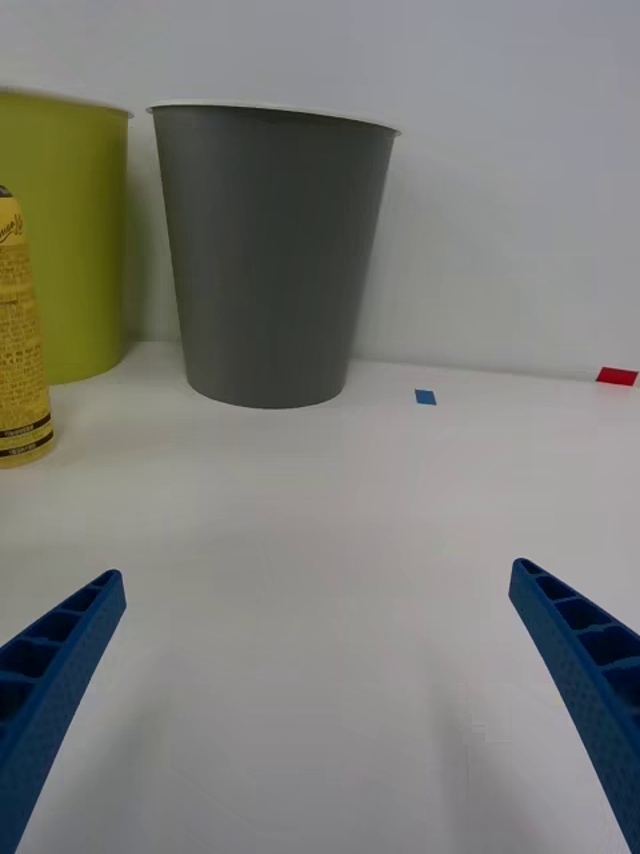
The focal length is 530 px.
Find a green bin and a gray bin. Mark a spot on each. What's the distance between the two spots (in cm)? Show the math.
Green bin: pixel (60, 234), depth ~ 42.4 cm
Gray bin: pixel (274, 260), depth ~ 40.7 cm
Difference in the image plane ~ 17.8 cm
Depth difference = 42.4 - 40.7 = 1.7 cm
Total distance = sqrt(difference in the image plane**2 + depth difference**2) = sqrt(17.8**2 + 1.7**2) = 17.9 cm
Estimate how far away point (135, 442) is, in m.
0.39
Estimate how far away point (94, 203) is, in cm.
43.7
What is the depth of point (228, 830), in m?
0.17
